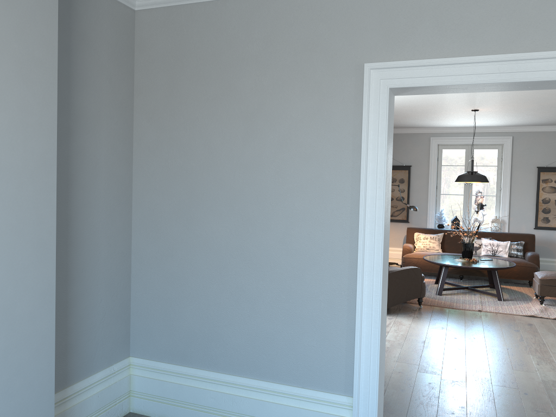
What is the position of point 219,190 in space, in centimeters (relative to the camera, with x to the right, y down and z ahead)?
(-36, -9, 297)

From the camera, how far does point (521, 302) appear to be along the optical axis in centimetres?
665

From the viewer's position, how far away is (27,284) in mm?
2120

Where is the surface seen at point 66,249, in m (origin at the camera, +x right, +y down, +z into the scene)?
(-1.18, 0.25, 2.69)

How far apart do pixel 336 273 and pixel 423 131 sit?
738 centimetres

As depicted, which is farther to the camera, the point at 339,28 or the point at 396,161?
the point at 396,161

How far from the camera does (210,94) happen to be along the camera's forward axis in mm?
2976

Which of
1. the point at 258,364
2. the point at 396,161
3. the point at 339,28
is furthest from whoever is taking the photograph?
the point at 396,161

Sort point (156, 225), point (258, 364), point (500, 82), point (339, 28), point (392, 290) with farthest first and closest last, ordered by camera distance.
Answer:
point (392, 290)
point (156, 225)
point (258, 364)
point (339, 28)
point (500, 82)

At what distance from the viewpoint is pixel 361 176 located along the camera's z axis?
2612mm

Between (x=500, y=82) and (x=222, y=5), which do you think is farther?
(x=222, y=5)

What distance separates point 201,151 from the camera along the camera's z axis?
9.87 ft

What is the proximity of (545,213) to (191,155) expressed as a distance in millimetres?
7808

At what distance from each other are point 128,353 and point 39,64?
6.42ft

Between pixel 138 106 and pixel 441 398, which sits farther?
pixel 441 398

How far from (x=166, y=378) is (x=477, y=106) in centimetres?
576

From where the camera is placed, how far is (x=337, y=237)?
271 cm

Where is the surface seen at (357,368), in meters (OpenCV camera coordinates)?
(0.44, 0.90, 2.65)

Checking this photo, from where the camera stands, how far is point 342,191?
106 inches

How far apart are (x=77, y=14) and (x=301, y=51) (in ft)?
4.16

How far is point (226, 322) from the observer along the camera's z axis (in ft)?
9.78

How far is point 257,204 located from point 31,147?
1.25m

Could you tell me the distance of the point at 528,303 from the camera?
260 inches
